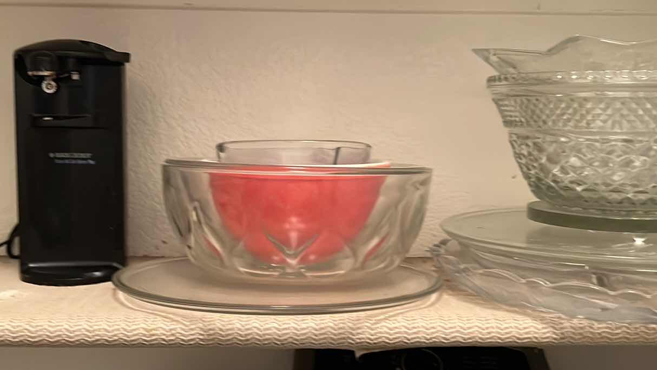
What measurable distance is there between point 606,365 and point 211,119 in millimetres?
583

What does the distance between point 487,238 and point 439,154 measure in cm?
24

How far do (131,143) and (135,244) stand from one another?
121 mm

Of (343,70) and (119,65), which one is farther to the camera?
(343,70)

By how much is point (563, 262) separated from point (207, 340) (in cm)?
29

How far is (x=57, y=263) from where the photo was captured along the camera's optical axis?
25.0 inches

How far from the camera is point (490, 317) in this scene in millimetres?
547

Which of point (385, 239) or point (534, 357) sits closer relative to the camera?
point (385, 239)

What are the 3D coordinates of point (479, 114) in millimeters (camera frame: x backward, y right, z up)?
(-824, 181, 85)

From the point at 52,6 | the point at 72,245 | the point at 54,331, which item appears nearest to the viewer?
the point at 54,331

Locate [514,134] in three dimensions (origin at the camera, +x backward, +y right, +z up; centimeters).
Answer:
(-65, 18, 5)

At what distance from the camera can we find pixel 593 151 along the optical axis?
0.59 metres

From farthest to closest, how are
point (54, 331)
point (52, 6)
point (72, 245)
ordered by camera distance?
point (52, 6), point (72, 245), point (54, 331)

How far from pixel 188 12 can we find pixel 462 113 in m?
0.35

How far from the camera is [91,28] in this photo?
0.78m

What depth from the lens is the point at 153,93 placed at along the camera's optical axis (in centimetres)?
79

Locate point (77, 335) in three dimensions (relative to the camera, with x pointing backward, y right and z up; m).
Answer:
(-0.52, -0.20, -0.12)

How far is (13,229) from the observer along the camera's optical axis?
0.77 m

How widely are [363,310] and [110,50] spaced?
1.14ft

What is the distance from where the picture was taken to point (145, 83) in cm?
79

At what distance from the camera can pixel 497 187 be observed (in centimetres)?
83

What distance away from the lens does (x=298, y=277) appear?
58 centimetres

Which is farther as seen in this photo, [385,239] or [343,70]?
[343,70]
